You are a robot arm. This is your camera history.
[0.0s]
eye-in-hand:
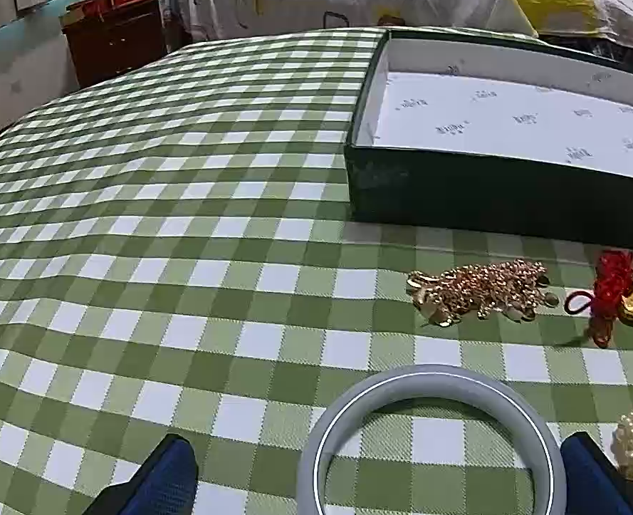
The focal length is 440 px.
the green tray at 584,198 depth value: 14.9 centimeters
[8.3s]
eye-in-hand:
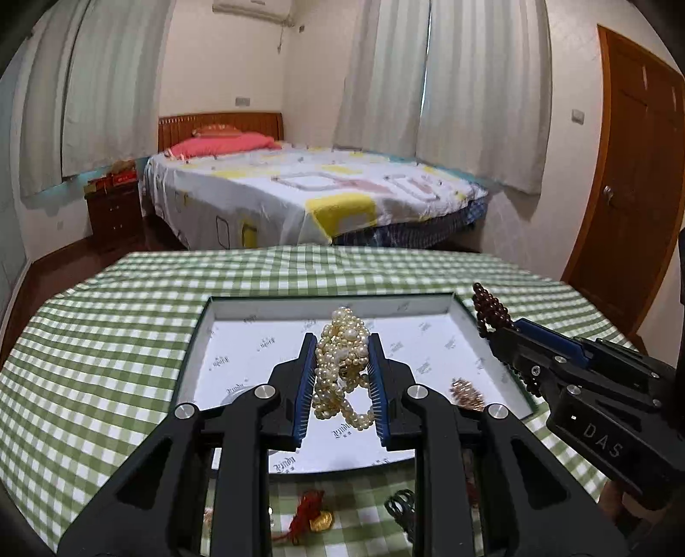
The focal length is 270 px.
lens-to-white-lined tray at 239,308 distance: 31.4 centimeters
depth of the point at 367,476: 17.1 centimeters
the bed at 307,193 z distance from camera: 64.4 centimeters
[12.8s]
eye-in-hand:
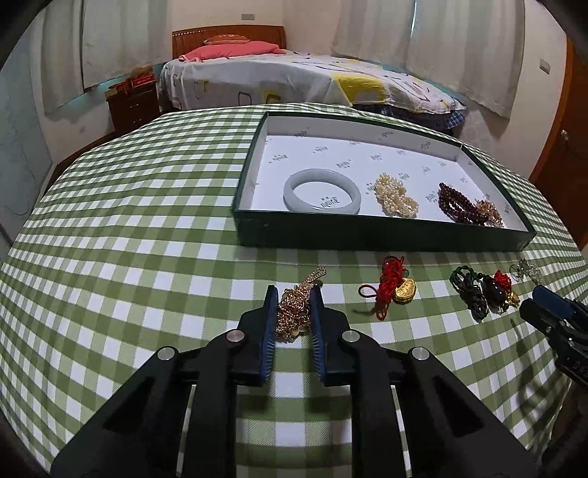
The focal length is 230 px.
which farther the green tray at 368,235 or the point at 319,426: The green tray at 368,235
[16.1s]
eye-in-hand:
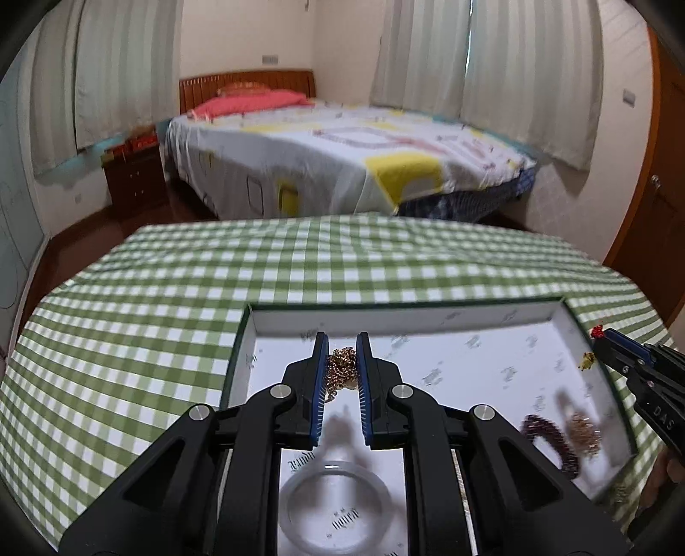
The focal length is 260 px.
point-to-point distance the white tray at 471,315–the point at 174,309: 29.6 centimeters
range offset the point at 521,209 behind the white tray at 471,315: 117.7 centimeters
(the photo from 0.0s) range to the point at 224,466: 11.2 centimeters
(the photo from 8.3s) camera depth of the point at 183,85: 159.0 centimeters
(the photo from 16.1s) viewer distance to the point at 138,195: 141.5 centimeters
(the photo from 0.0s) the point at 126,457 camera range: 11.5 centimeters
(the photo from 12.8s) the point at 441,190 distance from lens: 22.0 centimeters
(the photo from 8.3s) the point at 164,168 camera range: 128.2 centimeters
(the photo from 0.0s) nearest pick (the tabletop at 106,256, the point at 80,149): The tabletop at 106,256
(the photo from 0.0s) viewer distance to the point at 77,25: 157.6 centimeters
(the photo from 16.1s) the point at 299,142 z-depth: 51.2 centimeters
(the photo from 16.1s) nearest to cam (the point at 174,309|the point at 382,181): The point at 174,309
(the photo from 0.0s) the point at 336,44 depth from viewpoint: 39.7 centimeters
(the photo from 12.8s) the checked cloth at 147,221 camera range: 17.5 centimeters
